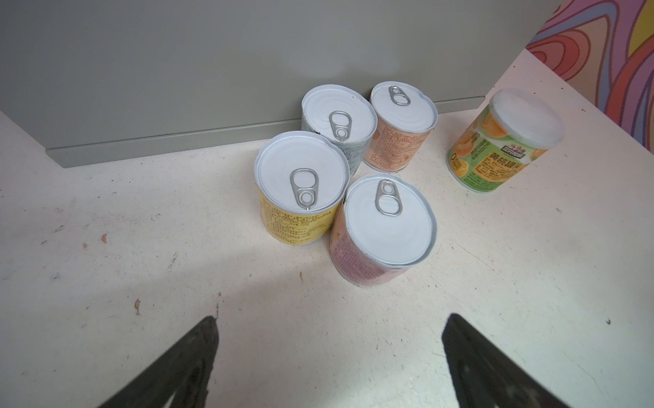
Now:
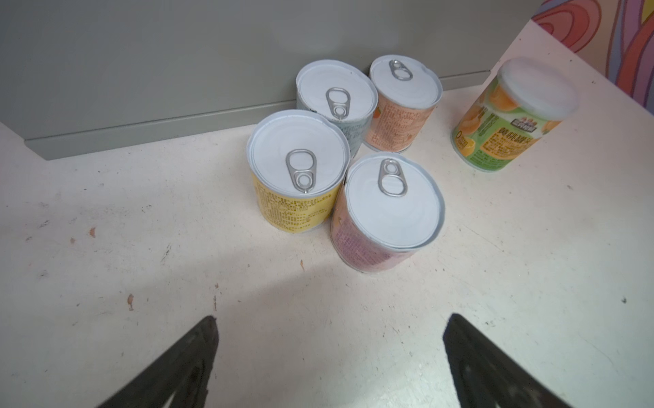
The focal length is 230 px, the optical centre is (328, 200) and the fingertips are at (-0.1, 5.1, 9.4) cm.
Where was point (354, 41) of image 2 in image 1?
[357, 66]
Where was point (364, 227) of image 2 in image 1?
[361, 243]
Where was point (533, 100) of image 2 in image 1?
[521, 129]
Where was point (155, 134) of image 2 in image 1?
[166, 147]
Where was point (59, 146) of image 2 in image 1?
[76, 155]
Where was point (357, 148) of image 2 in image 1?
[356, 166]
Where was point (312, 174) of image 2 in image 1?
[314, 192]
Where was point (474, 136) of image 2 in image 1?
[467, 158]
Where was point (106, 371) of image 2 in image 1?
[111, 372]
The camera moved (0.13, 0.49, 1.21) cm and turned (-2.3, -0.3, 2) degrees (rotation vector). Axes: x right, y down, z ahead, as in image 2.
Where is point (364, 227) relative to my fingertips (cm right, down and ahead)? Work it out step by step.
Match in image 1: (361, 243)
Lens distortion: small
Without the rotation = (361, 243) rotated by (2.3, 0.3, -2) degrees = (363, 232)
Parallax in y = 232 − 227 = 5 px, too small to triangulate
Depth by eye ≈ 15.1 cm
Right of the camera = (x − centre x) × depth ÷ focal length = (364 − 328) × 15.1 ÷ 230 = 2.4 cm
Down from the camera = (y − centre y) × depth ÷ focal length = (227 − 200) × 15.1 ÷ 230 = 1.8 cm
From the fingertips = (right, down, depth) − fingertips = (2.4, 1.8, 15.1) − (-0.1, 5.1, 9.4) = (2.5, -3.3, 5.7) cm
If I closed now, would that point be between the fingertips? no
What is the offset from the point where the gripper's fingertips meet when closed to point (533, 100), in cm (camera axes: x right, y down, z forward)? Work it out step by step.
Match in image 1: (521, 129)
Lens distortion: small, but non-square pixels can throw off triangulation
Depth by eye ≈ 20.7 cm
Right of the camera ≈ 18.5 cm
Down from the camera ≈ -8.5 cm
From the fingertips = (right, down, depth) − fingertips = (18.5, -8.5, 20.7) − (-0.1, 5.1, 9.4) = (18.6, -13.6, 11.3) cm
If I closed now, would that point be between the fingertips? no
